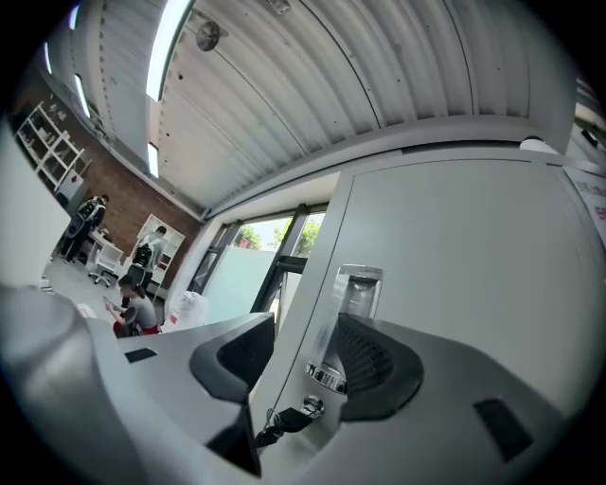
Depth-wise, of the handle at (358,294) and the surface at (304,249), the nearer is the handle at (358,294).
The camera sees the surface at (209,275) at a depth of 2.3 meters.
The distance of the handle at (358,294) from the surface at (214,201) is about 3.8 meters.
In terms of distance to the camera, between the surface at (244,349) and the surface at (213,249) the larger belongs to the surface at (213,249).
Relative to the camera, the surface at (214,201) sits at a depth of 3.0 meters.
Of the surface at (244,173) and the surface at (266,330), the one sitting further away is the surface at (244,173).
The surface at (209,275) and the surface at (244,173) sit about 1.8 meters from each other.
